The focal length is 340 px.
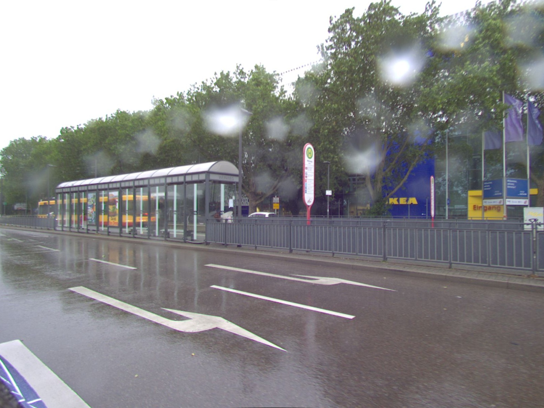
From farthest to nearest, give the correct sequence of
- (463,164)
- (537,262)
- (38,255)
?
1. (463,164)
2. (38,255)
3. (537,262)

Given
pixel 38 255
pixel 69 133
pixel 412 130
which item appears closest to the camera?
pixel 38 255

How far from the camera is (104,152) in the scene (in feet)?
210

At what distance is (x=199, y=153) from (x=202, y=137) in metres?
9.09

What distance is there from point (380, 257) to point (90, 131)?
194 feet

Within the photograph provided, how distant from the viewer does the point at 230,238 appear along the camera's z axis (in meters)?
11.5

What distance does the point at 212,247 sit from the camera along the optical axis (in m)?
11.7

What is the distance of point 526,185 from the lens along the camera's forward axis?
2774cm

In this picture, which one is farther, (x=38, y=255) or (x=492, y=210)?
(x=492, y=210)

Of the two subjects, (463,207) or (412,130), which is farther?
(463,207)

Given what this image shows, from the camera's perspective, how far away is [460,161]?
114 feet

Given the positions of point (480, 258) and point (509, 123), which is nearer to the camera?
point (480, 258)

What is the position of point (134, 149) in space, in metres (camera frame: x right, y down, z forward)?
(-20.35, -7.94, 50.58)

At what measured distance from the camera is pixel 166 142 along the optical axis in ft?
120

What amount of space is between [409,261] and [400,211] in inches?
2072

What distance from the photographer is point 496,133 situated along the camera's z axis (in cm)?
2932

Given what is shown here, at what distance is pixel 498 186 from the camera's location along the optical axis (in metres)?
27.5

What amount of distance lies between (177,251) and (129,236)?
5538mm

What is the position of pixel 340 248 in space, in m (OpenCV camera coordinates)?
(1.78, 1.11, 8.81)

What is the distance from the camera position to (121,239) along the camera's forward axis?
51.1 ft

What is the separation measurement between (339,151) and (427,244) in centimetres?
2258

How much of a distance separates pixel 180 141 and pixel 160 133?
3326 mm

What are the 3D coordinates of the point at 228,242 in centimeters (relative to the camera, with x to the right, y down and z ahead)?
(-150, 128, 1165)
